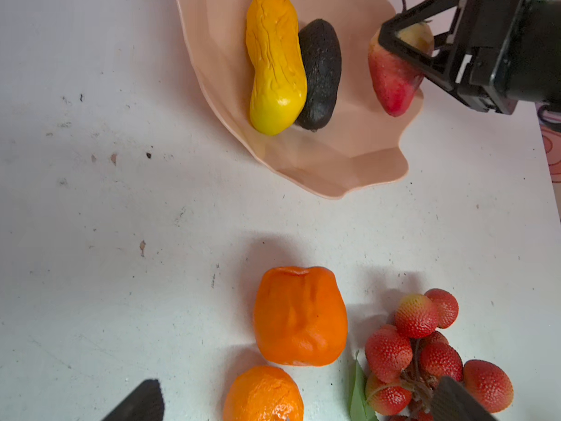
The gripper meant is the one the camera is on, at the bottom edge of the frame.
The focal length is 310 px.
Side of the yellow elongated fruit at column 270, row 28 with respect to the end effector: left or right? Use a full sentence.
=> The yellow elongated fruit at column 270, row 28 is positioned to the gripper's left.
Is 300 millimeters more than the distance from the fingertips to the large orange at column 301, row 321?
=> yes
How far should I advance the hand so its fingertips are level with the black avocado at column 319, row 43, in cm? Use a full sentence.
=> Moving straight along its axis, the tool tip reaches the level of the black avocado at column 319, row 43 after 26.1 centimeters.
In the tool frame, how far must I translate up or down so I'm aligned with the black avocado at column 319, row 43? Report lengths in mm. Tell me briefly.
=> Move 99 millimeters up.
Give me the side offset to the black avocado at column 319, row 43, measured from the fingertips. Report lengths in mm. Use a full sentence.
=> Laterally, the black avocado at column 319, row 43 lies away from the gripper tips by 29 millimeters right.
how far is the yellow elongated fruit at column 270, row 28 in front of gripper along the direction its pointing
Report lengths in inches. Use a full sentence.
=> In the pointing direction, the distance still to close between the jaws and the yellow elongated fruit at column 270, row 28 is 9.1 inches.
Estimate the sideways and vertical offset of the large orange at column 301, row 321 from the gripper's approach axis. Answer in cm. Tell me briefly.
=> Shift 0.8 centimeters right and 5.6 centimeters down.
